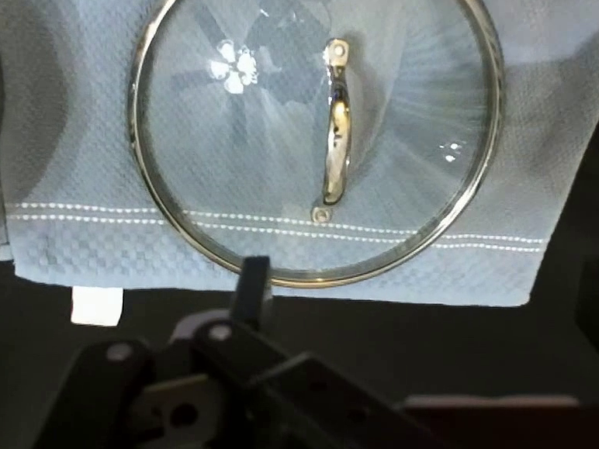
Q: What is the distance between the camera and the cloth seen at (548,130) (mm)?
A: 427
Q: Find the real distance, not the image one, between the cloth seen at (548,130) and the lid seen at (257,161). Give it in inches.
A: 8.7
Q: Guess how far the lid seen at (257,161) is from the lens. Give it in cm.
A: 40.5
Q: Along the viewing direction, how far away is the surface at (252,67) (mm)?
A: 377
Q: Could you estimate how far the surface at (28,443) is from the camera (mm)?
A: 494
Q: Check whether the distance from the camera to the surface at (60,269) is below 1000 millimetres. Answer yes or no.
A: Yes.
